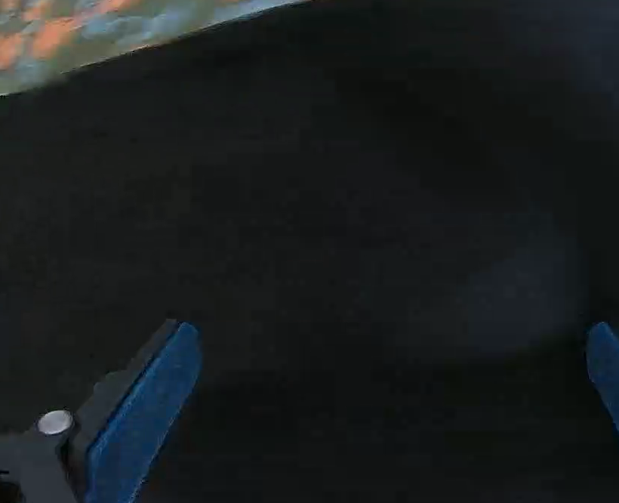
The point at (374, 84) — depth?
[1] 557mm [2] 274mm [3] 1135mm [4] 134mm
4
which one is more distant the point at (525, 356) or the point at (111, 13)
[1] the point at (111, 13) [2] the point at (525, 356)
1
how far is it the point at (503, 295) to the point at (525, 356)
[millimeters]
16mm.
From this vantage point, how far off is the point at (503, 295)?
[1] 107mm [2] 206mm
1
Report the depth value at the point at (183, 338).
[1] 17mm [2] 61mm [3] 113mm [4] 33mm
3
